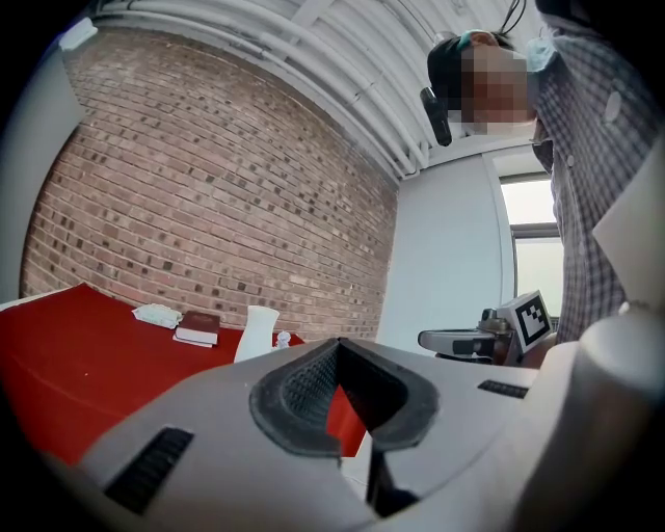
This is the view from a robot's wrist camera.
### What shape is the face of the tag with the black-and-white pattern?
Square

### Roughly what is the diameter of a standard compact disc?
A standard compact disc is about 12 centimetres across.

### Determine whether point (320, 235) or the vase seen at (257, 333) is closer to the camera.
vase seen at (257, 333)

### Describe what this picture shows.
A wide-angle view past a gripper shows a red-covered table with a few items in front of a brick wall, with a person in a checked shirt standing at the right.

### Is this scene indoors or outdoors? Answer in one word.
Indoors

